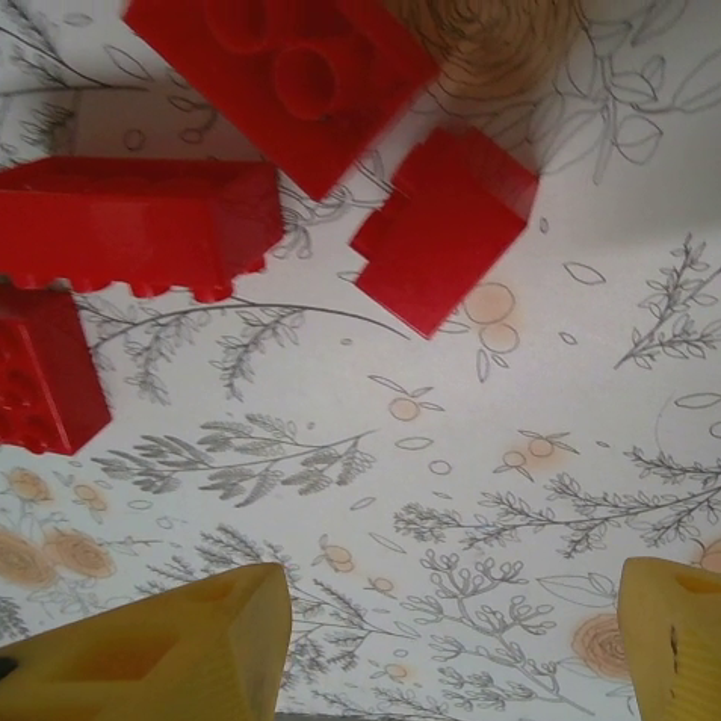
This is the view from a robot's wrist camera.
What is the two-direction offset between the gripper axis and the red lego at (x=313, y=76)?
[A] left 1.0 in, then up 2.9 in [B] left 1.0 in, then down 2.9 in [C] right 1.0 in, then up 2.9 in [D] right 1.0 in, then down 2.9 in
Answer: A
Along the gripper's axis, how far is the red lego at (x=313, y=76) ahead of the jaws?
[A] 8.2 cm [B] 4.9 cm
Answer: B
